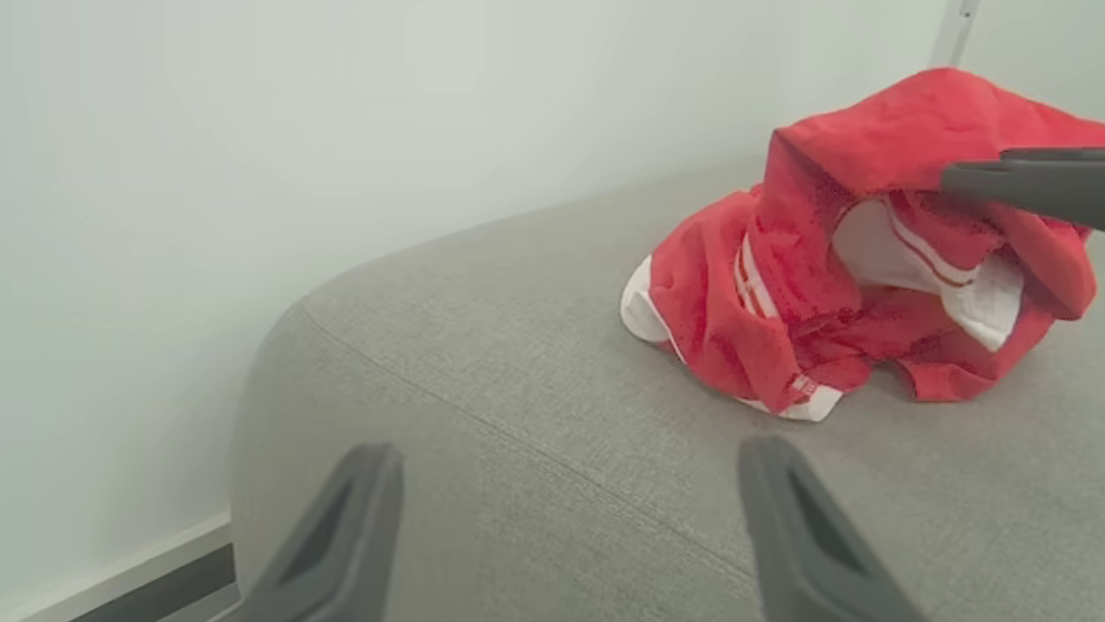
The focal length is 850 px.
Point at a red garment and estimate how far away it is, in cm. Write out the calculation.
Location: (803, 292)
Opposite edges: (777, 130), (1008, 369)
Apparent size = sqrt((1008 - 777)^2 + (369 - 130)^2) = 332 px
Physical size: about 17.1 cm
Depth = focal length * physical size / apparent size = 850 * 17.1 / 332 = 43.8 cm
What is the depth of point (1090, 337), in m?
0.53
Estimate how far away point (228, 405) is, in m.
0.71
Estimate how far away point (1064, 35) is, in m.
1.39
